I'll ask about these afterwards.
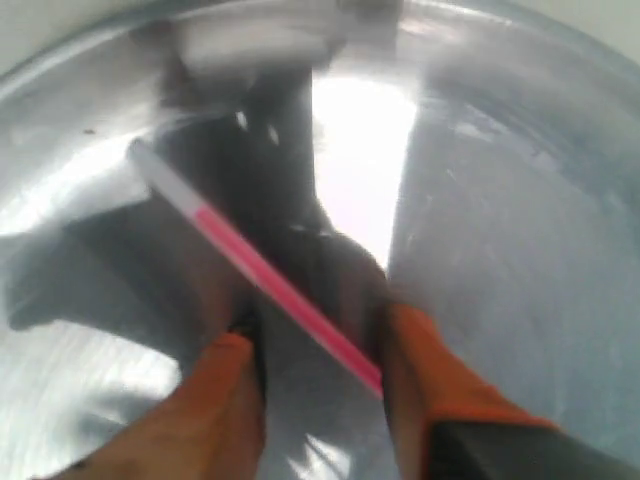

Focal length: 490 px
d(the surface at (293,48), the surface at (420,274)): 6.0 centimeters
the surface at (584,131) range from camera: 11.3 centimeters
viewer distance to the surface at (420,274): 12.1 centimeters
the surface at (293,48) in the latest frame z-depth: 10.5 centimeters
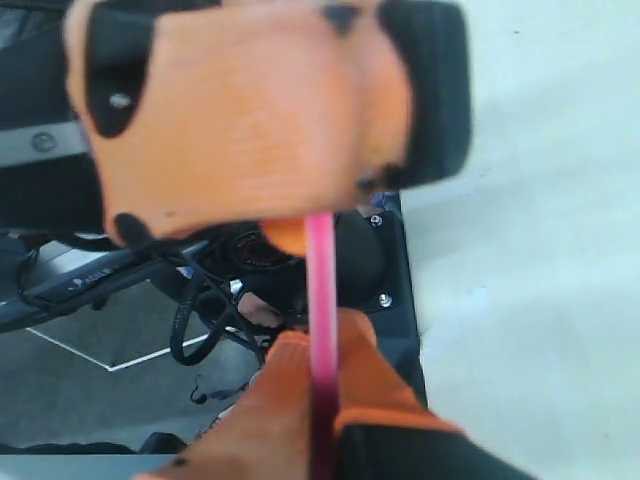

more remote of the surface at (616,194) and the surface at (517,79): the surface at (517,79)
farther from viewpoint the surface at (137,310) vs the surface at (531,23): the surface at (137,310)
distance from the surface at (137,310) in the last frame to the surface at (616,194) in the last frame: 171.1 centimeters
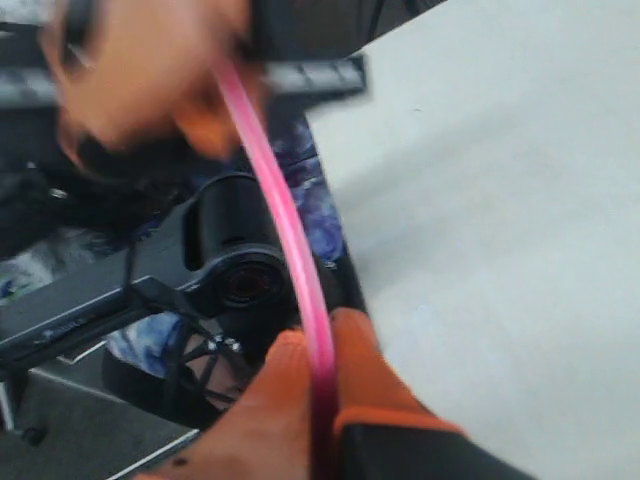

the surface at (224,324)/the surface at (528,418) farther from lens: the surface at (224,324)
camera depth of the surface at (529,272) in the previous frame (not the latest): 34.5 centimeters
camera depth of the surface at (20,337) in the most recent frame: 38.6 centimeters
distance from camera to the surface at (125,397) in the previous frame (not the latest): 157.7 centimeters
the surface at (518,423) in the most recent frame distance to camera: 33.9 centimeters
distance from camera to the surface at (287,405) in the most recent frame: 7.8 centimeters
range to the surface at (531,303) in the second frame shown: 33.2 centimeters
